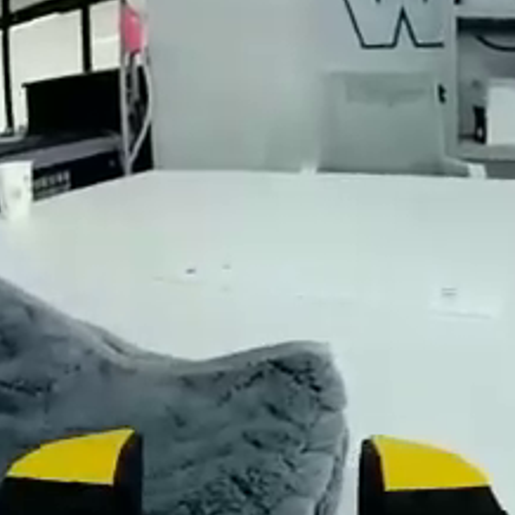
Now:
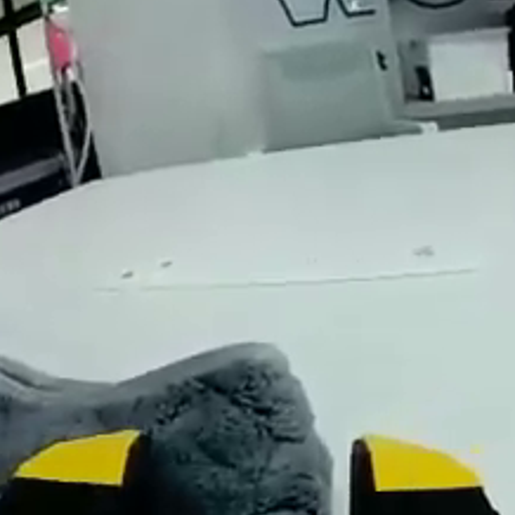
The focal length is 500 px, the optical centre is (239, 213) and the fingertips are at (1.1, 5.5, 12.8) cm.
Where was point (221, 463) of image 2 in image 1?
[284, 419]
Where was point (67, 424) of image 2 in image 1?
[161, 386]
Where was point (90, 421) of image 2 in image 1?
[180, 386]
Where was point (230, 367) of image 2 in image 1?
[296, 355]
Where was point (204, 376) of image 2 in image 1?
[275, 360]
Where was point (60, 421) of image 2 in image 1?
[155, 384]
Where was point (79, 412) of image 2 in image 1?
[170, 378]
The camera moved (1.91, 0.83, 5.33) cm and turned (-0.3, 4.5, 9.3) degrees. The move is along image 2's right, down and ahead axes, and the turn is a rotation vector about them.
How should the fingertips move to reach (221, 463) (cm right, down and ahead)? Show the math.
Match in image 1: (284, 419)
Lens distortion: too large to triangulate
Depth ≈ 10.8 cm
Right of the camera ≈ -0.4 cm
Down from the camera ≈ 5.9 cm
Offset = (right, down, depth) - fingertips = (-0.4, 5.9, 10.8) - (1.1, 5.5, 12.8) = (-1.5, 0.4, -2.0) cm
Between the fingers? yes
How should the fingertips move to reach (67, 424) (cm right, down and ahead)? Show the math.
Match in image 1: (161, 386)
Lens distortion: too large to triangulate
Depth ≈ 14.7 cm
Right of the camera ≈ -5.7 cm
Down from the camera ≈ 6.9 cm
Offset = (right, down, depth) - fingertips = (-5.7, 6.9, 14.7) - (1.1, 5.5, 12.8) = (-6.8, 1.4, 1.9) cm
Between the fingers? no
